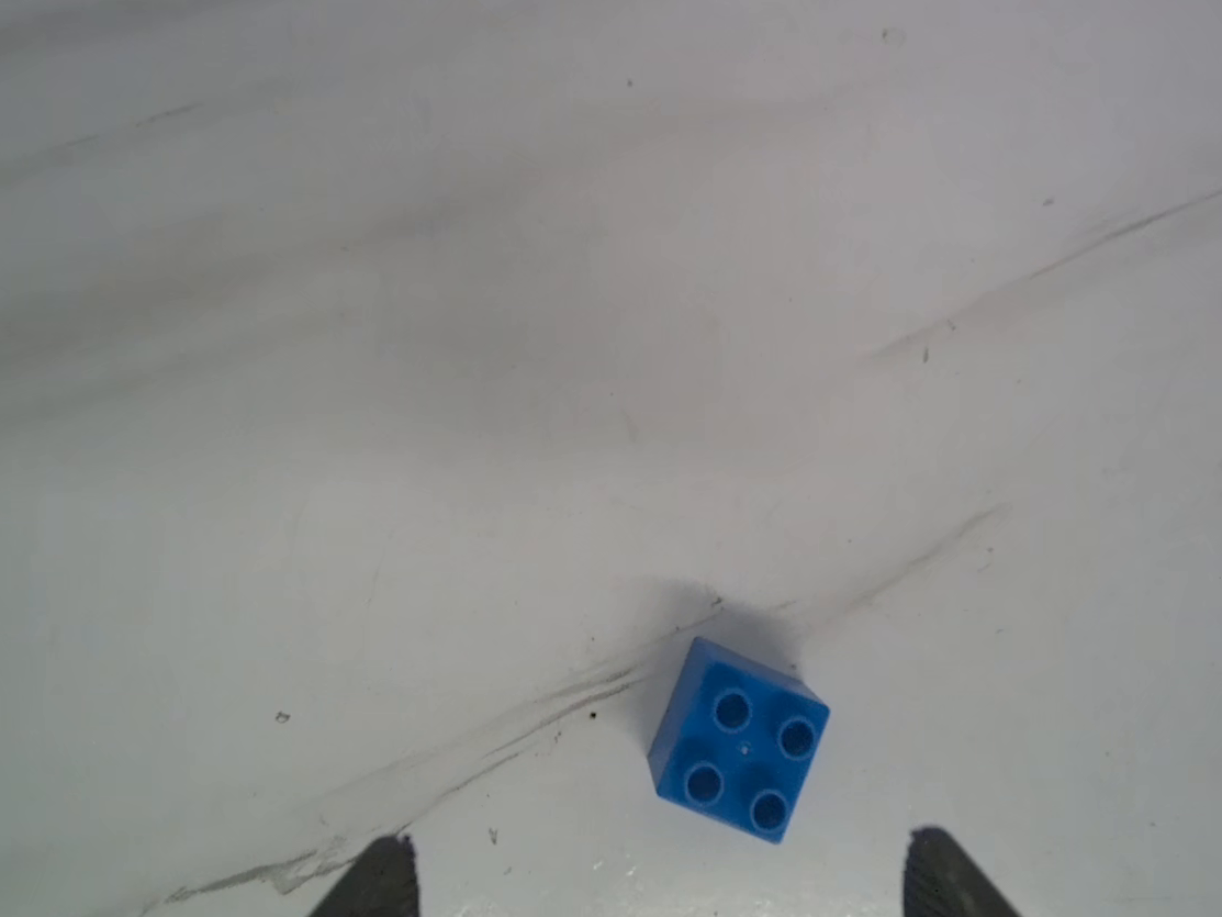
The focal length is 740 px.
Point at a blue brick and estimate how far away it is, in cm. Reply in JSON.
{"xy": [743, 726], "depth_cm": 16.1}
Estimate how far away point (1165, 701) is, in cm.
19.9
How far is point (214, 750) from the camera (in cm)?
16.5
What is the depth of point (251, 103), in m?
0.166
